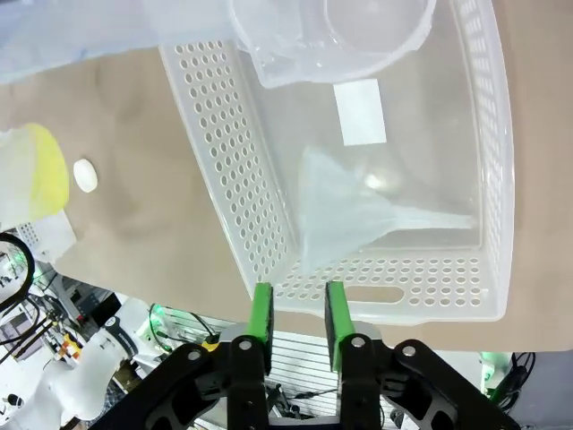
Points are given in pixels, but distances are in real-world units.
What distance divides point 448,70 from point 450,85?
1.2 cm

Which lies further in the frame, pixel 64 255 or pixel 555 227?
pixel 64 255

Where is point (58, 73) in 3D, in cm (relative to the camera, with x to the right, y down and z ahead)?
(-35.4, -22.5, 37.4)

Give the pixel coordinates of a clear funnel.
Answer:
(345, 216)

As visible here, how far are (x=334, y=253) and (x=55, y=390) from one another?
0.776m

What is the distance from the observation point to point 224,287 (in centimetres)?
42.8

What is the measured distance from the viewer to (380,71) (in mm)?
221

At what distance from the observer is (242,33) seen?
25.0 cm

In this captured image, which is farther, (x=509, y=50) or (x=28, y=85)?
(x=28, y=85)

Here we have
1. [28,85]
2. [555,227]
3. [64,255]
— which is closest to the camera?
[555,227]

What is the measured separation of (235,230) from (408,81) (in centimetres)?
18.1

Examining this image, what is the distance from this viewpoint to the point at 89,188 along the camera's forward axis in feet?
1.487

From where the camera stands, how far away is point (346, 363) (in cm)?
9.1

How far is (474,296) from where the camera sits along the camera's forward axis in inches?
8.25

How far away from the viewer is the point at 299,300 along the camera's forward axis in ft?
0.900

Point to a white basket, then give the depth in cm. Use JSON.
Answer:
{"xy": [227, 170], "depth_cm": 25.6}

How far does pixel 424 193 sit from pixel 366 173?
5.2cm

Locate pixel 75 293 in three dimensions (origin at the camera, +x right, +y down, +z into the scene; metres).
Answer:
(-1.274, 0.442, 1.619)

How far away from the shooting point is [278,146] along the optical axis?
290mm
